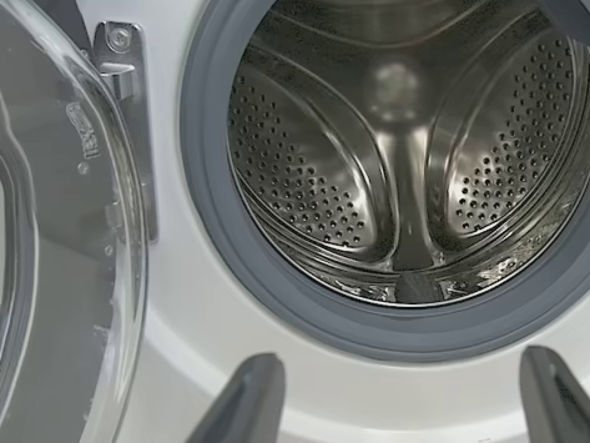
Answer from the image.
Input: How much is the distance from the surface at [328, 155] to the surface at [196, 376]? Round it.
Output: 34 centimeters
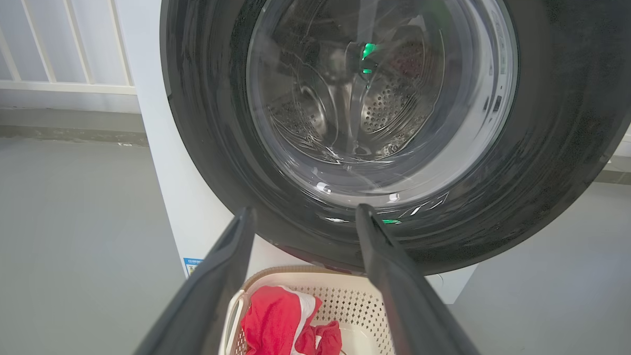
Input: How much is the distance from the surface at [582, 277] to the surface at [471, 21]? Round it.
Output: 79 centimeters
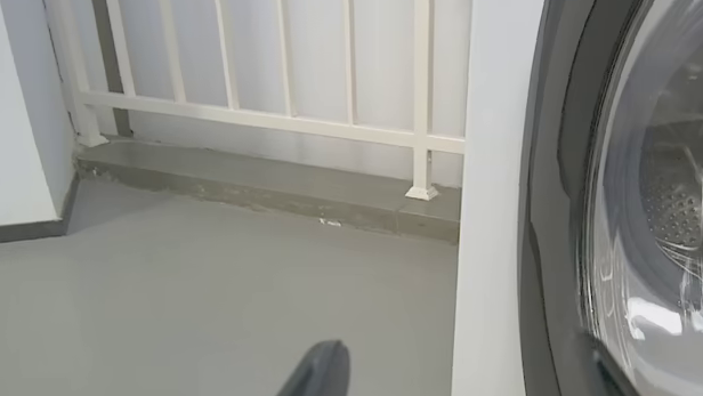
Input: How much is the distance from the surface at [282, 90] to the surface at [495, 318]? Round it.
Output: 100 centimeters
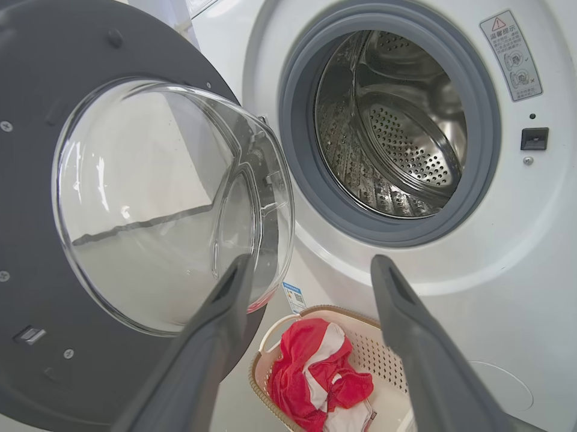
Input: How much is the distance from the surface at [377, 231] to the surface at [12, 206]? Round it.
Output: 42 centimeters
